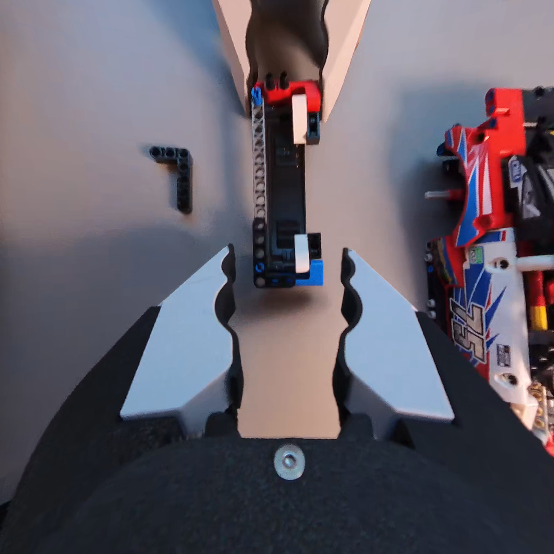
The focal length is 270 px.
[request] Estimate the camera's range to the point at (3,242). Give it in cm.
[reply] 16.5 cm.
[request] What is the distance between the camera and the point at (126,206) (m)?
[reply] 0.171 m.
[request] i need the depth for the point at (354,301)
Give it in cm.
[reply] 9.9 cm.
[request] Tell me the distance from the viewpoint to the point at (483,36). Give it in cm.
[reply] 19.1 cm.
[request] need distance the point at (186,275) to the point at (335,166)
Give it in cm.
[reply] 12.4 cm.
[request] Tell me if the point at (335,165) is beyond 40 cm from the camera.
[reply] No.
